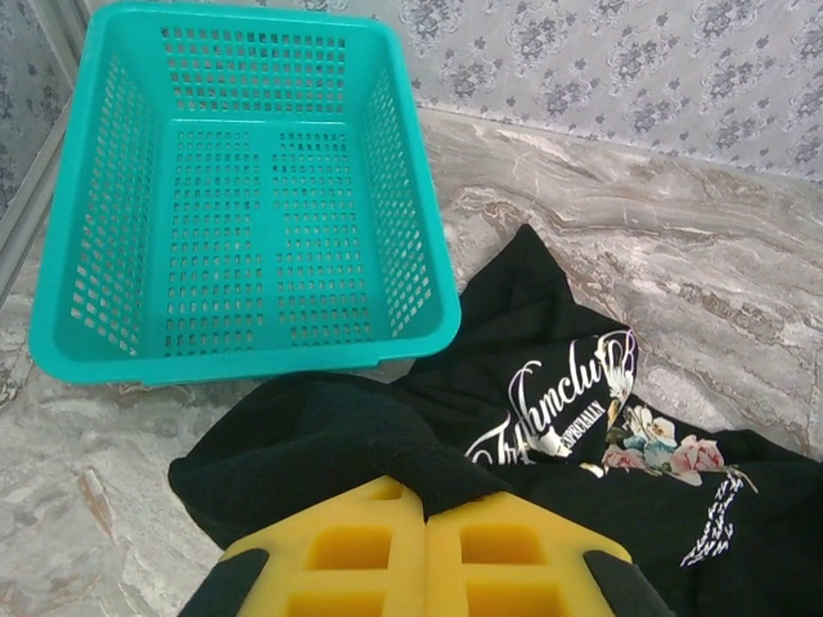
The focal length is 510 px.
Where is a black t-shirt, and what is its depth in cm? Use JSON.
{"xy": [527, 410], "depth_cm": 37.4}
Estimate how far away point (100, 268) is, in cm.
35.5
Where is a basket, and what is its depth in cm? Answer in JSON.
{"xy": [247, 228], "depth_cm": 46.8}
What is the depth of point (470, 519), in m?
0.071
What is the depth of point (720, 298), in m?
0.539
